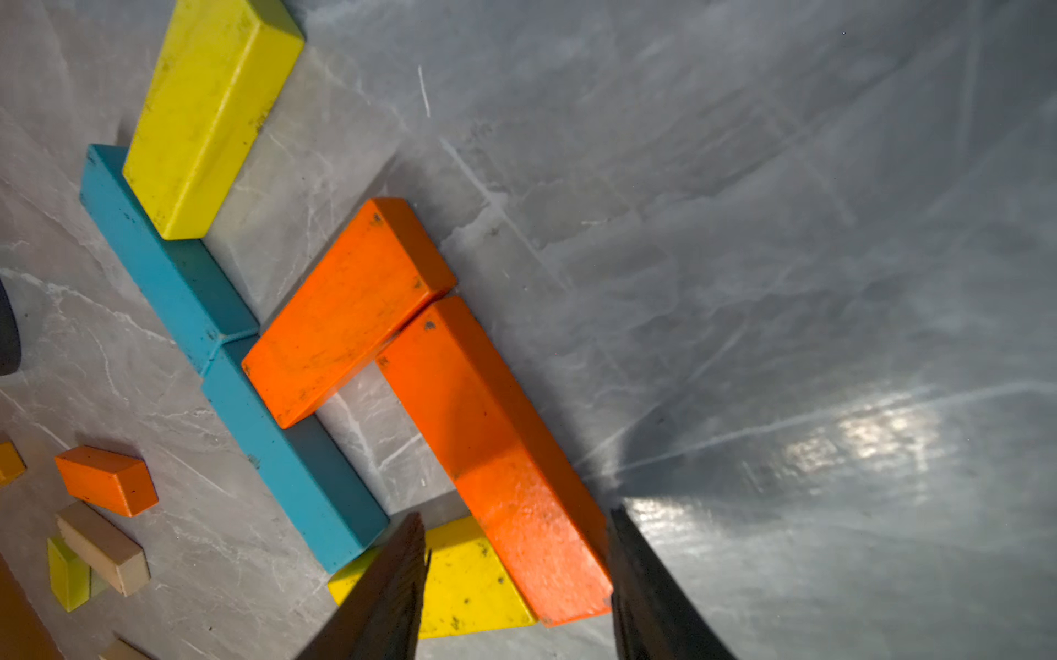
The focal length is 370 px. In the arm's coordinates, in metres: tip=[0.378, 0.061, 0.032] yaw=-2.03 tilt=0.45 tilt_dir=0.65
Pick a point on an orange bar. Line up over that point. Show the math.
Orange bar: at (492, 458)
Going straight down, the gripper lands at: (530, 513)
Gap right in the picture: about -0.012 m
Gap up in the picture: about 0.013 m
Picture right, in the arm's axes = (cos(yaw), sin(yaw)) = (cos(-2.03), sin(-2.03)) = (-0.443, -0.896)
Picture up, in the arm's axes = (-sin(yaw), cos(yaw)) = (0.896, -0.443)
Move = gap right * picture right + gap up * picture up = -0.012 * (-0.443, -0.896) + 0.013 * (0.896, -0.443) = (0.017, 0.005) m
Target = tip + move = (0.378, 0.061) + (0.017, 0.005) = (0.395, 0.066) m
Distance to move = sqrt(0.017^2 + 0.005^2) = 0.018 m
Already lined up (within 0.02 m)? 0.018 < 0.02, so yes
